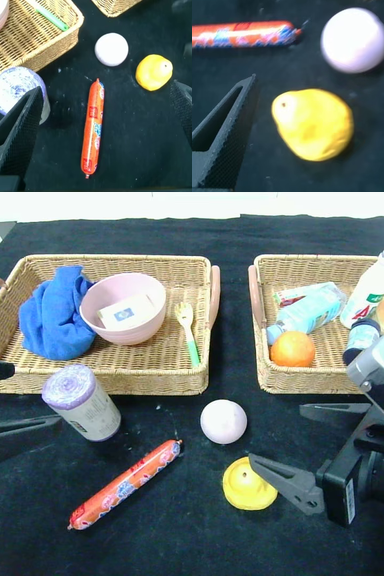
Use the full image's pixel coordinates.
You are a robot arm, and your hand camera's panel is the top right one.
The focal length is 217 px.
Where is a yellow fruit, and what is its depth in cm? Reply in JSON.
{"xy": [312, 125], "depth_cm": 17.6}
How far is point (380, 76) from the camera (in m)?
0.244
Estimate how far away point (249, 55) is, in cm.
28.7
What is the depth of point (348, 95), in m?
0.245
